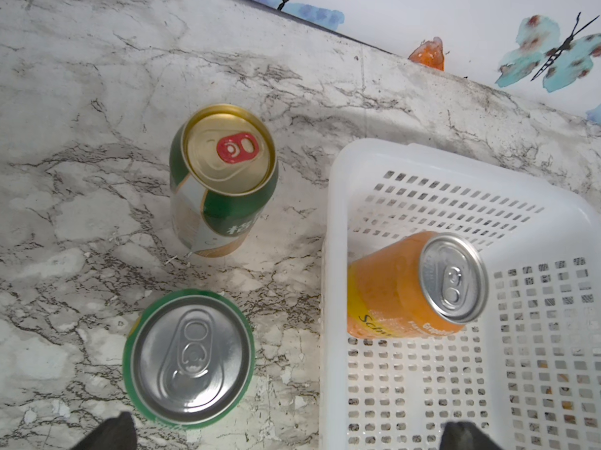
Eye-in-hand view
toward the bright green can near x=188, y=347, the camera-relative depth direction for the basket near x=537, y=374: closer
Since the orange can near x=418, y=286 won't move, the bright green can near x=188, y=347 must go to the right in the image to meet it.
Relative to the basket near x=537, y=374, the gripper is on the left.
